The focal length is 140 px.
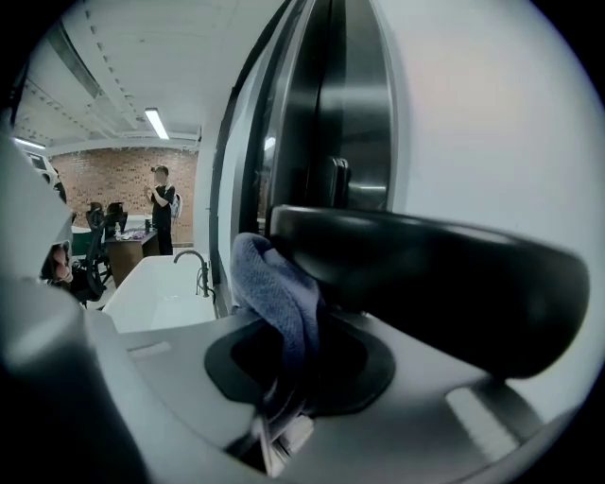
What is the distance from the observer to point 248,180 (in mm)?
142

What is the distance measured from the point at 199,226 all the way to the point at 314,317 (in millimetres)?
2562

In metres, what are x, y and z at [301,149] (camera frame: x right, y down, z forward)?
(-0.001, -0.076, 0.112)

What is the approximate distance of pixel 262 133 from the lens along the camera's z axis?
0.132m

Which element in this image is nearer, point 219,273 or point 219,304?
point 219,304

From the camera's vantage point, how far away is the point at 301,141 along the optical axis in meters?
0.110

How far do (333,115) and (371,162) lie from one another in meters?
0.057

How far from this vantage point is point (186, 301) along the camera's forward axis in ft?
3.824

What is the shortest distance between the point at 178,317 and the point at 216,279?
24.65 inches

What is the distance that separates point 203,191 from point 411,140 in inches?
103.42

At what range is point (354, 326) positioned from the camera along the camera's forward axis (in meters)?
0.073

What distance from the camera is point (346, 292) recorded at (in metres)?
0.093

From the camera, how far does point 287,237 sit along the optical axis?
110mm

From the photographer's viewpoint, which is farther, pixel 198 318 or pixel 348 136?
pixel 198 318

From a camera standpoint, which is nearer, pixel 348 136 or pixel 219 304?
pixel 348 136

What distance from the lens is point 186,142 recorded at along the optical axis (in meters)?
2.394

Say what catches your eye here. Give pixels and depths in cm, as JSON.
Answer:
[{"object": "cloth", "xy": [273, 283], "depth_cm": 8.8}]

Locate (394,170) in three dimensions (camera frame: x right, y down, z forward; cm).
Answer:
(5.8, -4.2, 7.6)
